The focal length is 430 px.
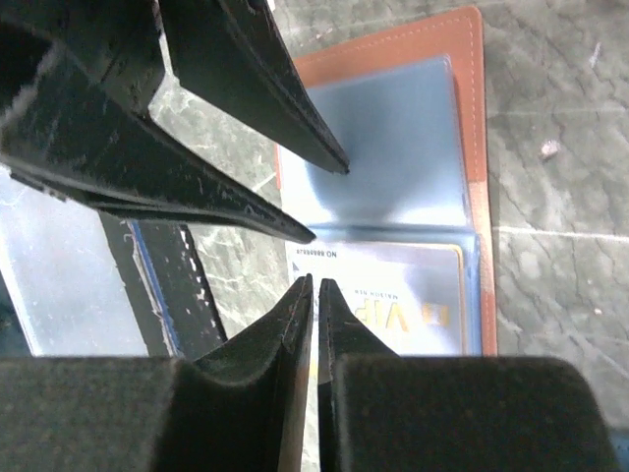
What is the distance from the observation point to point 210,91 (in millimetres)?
161

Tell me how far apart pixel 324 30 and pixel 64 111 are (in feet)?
0.44

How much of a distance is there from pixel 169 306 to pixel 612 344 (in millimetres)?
291

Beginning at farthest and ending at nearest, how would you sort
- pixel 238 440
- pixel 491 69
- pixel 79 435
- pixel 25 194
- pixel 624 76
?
pixel 25 194 > pixel 491 69 > pixel 624 76 > pixel 238 440 > pixel 79 435

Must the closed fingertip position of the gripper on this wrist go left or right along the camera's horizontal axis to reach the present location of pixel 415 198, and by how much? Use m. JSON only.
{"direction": "right", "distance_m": 0.040}

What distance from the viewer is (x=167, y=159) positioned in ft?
0.36

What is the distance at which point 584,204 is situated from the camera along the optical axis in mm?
133

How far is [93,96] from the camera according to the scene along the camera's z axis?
0.08 m

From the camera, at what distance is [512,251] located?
0.15m

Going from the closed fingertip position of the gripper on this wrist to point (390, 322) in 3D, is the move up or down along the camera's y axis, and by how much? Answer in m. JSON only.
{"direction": "down", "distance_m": 0.019}

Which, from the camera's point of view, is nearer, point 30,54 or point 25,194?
point 30,54

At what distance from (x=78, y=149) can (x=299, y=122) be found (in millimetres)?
82

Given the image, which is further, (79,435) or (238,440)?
(238,440)

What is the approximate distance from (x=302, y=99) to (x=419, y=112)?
45 millimetres

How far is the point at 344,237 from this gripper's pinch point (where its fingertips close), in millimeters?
48

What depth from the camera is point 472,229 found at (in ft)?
0.52

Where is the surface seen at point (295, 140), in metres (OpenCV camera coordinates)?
(-0.007, -0.037, 0.166)

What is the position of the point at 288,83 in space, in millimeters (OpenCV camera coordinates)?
(-9, -51, 142)

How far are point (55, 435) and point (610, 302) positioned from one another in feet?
0.51

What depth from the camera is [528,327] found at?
154 mm

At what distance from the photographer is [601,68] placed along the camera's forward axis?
12.1cm

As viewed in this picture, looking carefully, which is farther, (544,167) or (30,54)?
(544,167)

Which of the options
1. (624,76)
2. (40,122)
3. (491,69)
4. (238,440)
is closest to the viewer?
(238,440)

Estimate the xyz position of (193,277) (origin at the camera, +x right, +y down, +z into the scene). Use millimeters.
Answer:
(-85, 29, 303)

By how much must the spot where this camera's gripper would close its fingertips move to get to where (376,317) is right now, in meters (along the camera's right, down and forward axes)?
(0.027, 0.018, 0.038)

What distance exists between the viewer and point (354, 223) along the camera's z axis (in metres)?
0.19

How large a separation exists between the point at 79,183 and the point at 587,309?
15.3 cm
